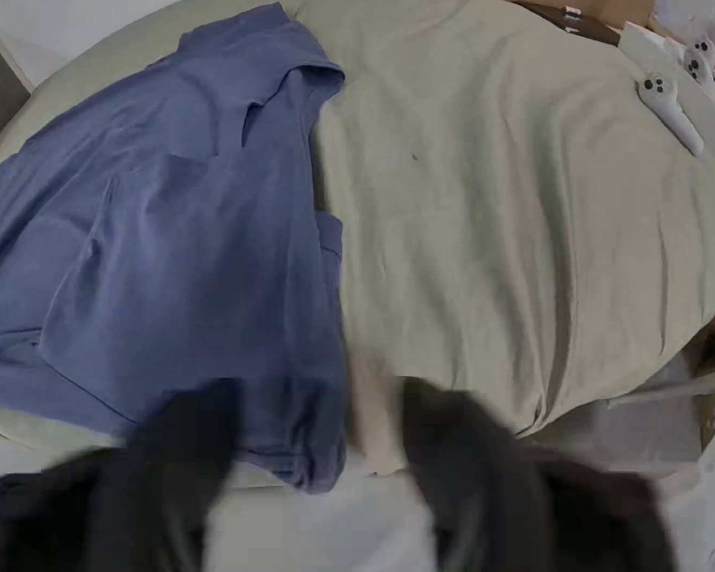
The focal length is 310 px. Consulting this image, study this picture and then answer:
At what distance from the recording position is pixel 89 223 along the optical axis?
0.645 feet

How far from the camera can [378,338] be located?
149 mm

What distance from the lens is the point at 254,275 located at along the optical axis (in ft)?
0.67

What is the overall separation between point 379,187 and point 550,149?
5.68 inches

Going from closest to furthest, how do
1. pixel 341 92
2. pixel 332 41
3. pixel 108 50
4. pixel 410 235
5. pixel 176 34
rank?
pixel 410 235, pixel 341 92, pixel 332 41, pixel 176 34, pixel 108 50

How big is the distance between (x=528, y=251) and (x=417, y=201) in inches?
2.88

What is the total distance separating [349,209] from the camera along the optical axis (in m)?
0.18

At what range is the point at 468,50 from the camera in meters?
0.26

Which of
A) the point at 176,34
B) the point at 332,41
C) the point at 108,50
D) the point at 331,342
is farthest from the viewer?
the point at 108,50

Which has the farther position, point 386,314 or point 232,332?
point 232,332

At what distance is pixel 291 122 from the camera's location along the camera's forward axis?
0.20m

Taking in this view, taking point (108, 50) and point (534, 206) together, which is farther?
point (108, 50)

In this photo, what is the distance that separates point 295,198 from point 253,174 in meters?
0.04

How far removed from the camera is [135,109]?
249mm

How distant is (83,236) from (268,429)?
229 millimetres

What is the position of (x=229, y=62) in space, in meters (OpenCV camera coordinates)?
(-0.134, -0.244, 0.253)

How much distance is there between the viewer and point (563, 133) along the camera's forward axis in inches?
7.89

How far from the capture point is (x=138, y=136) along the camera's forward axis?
225 mm

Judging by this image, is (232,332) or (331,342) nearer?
(331,342)

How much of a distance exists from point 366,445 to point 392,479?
0.02 meters

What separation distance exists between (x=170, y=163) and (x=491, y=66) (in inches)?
12.59

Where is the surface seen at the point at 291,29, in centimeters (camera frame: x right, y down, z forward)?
(-6.9, -30.4, 27.2)

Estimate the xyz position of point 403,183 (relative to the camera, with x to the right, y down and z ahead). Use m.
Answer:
(0.030, -0.064, 0.184)
